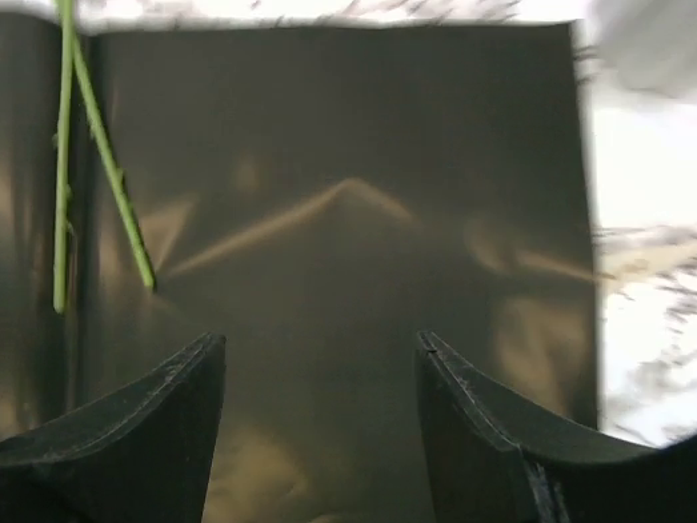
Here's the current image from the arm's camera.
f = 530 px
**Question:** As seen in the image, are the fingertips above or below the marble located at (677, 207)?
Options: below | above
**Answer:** below

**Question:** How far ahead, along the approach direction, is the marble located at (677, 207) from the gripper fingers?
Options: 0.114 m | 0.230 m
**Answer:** 0.114 m

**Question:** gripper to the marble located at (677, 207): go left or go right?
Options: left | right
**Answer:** right

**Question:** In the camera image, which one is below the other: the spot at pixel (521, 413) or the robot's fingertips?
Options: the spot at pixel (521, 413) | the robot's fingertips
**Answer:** the spot at pixel (521, 413)

